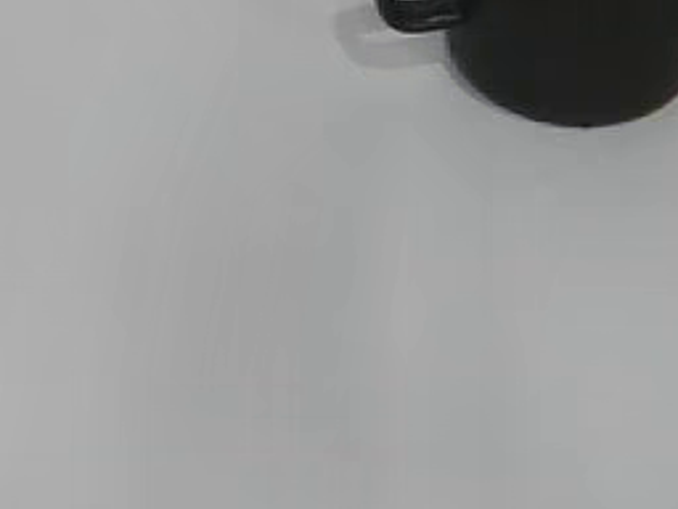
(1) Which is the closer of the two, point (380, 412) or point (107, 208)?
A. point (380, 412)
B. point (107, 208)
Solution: A
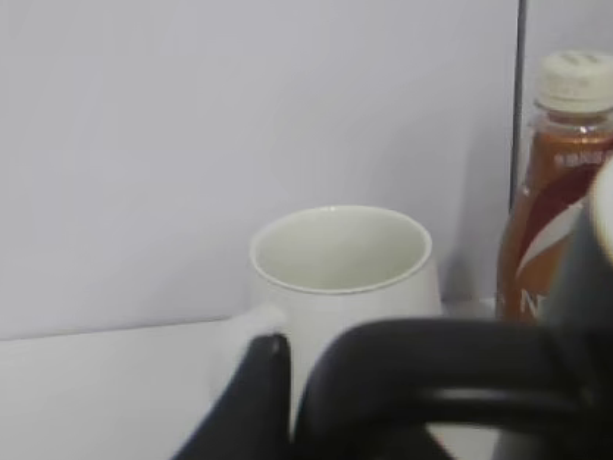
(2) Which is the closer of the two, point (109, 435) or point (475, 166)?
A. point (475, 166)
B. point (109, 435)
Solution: B
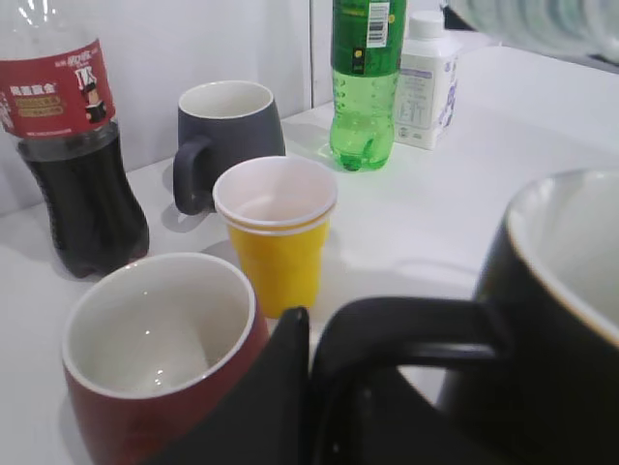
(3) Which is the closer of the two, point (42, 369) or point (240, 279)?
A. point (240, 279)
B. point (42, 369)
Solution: A
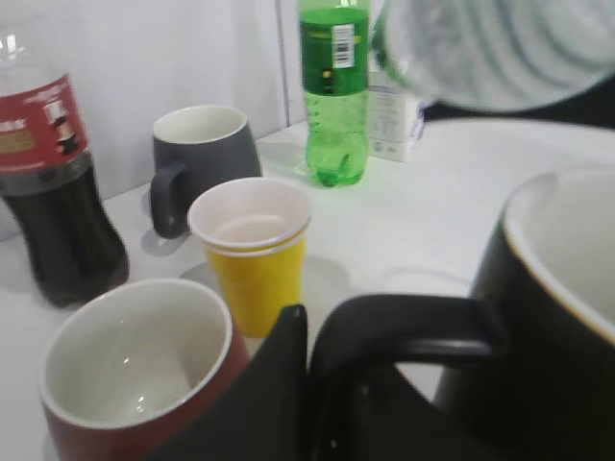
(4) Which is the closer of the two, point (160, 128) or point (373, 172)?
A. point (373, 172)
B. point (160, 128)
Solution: B
